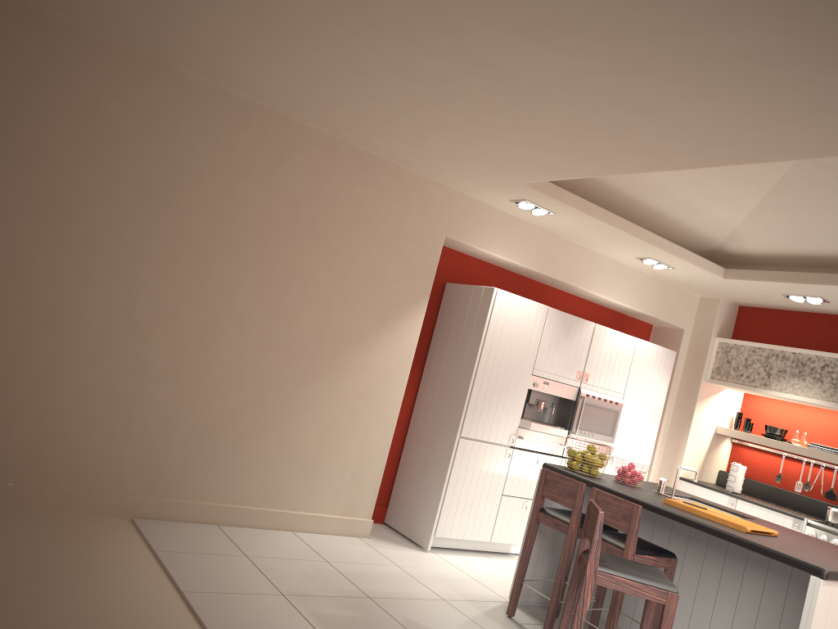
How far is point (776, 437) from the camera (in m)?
7.739
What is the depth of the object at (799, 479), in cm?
762.9
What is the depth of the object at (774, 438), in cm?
774.7
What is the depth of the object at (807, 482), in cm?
747.3
